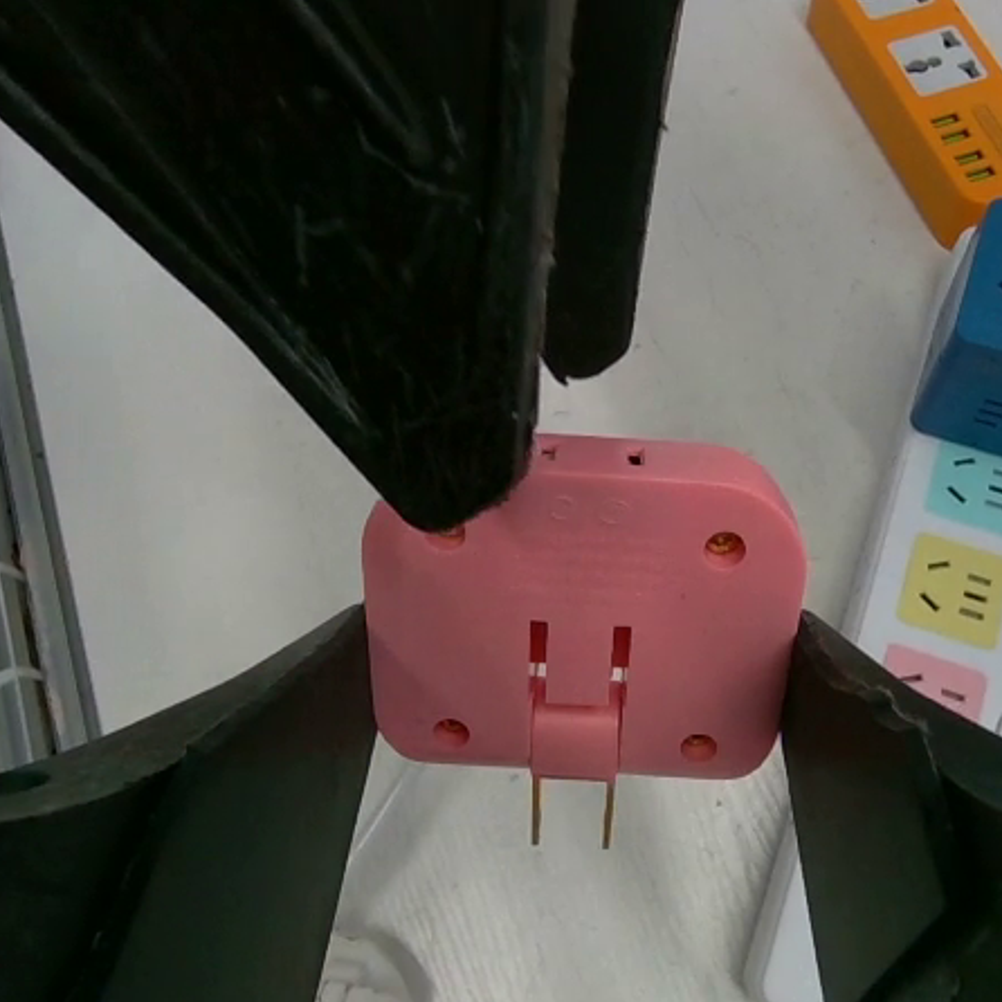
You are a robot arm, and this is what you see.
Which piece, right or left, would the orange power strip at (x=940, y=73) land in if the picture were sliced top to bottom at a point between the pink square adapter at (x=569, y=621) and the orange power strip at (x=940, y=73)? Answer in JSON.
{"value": "right"}
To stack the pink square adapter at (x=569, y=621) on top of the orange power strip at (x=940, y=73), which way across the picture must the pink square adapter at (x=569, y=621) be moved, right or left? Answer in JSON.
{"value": "right"}
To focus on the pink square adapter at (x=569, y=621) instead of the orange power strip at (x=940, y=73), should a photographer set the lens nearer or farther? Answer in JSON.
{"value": "nearer"}
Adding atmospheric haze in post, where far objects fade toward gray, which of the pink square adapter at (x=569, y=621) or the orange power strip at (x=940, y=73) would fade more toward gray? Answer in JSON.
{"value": "the orange power strip"}
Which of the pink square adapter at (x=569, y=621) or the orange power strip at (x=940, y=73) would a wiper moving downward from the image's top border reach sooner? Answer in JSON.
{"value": "the orange power strip"}
